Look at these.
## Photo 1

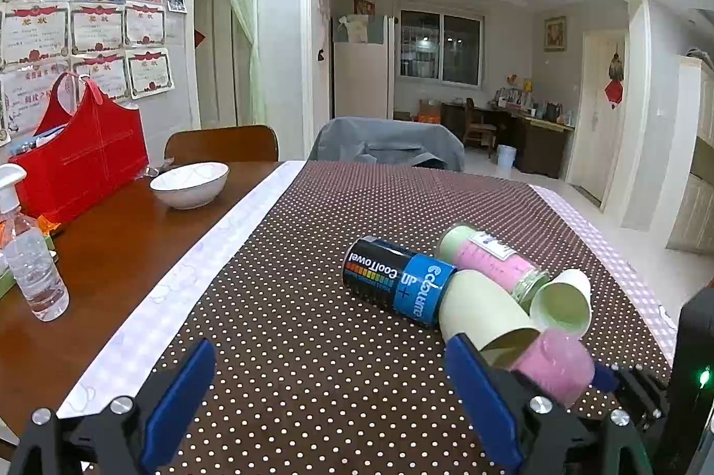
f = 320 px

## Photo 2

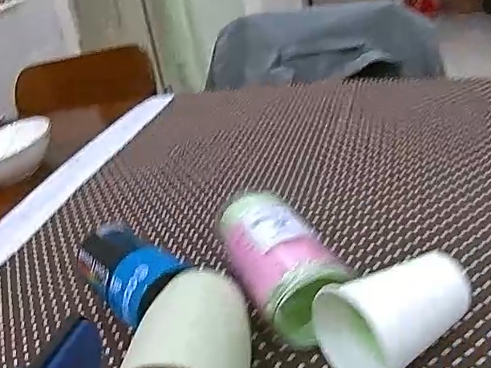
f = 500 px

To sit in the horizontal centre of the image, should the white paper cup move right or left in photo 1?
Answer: Left
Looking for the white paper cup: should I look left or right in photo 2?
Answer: Right
